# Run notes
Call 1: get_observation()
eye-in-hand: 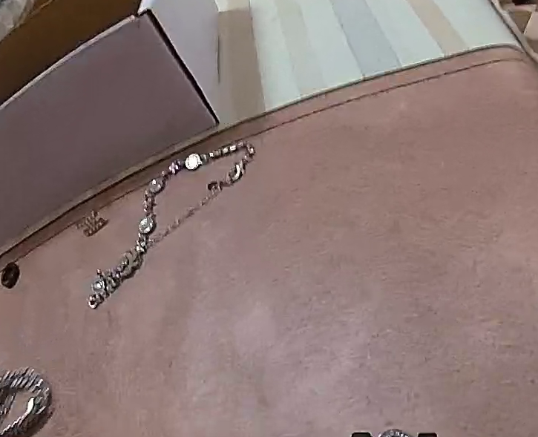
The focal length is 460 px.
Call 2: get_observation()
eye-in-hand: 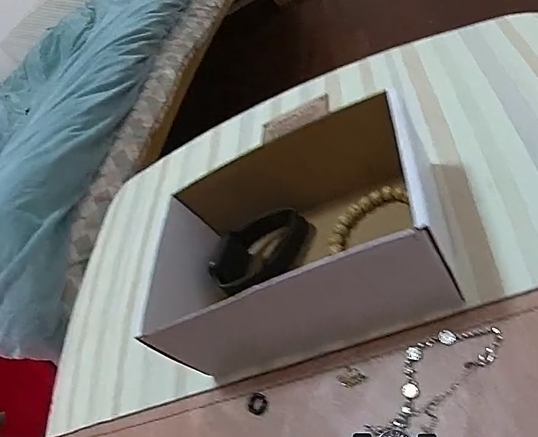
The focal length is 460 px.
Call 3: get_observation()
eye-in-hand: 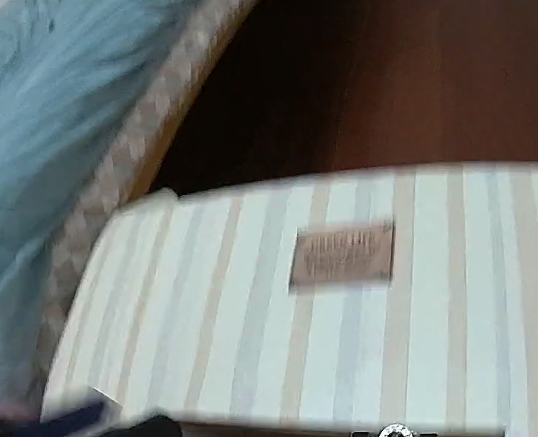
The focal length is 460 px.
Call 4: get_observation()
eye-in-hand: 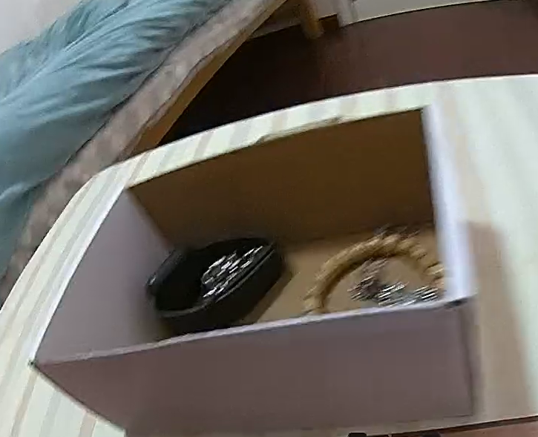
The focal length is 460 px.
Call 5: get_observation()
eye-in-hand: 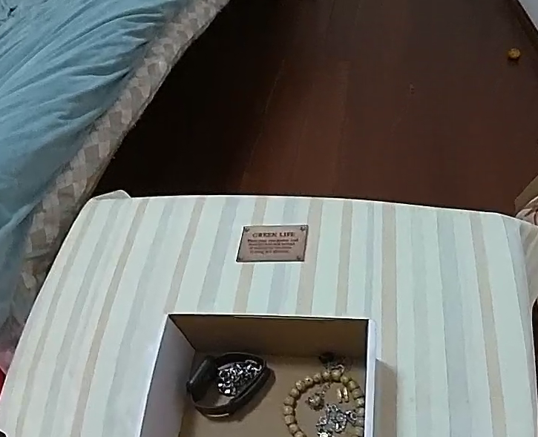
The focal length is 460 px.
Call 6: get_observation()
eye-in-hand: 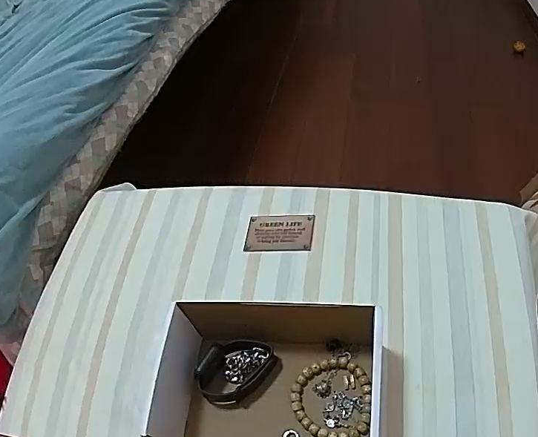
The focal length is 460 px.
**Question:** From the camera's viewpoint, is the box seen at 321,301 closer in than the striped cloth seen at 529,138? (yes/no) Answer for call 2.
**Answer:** Yes.

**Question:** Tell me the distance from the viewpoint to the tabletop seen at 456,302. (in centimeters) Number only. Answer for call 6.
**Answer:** 40.5

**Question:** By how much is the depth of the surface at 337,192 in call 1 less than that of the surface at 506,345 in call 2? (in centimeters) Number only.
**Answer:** 3.0

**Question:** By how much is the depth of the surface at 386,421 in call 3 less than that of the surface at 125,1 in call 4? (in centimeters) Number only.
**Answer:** 152.2

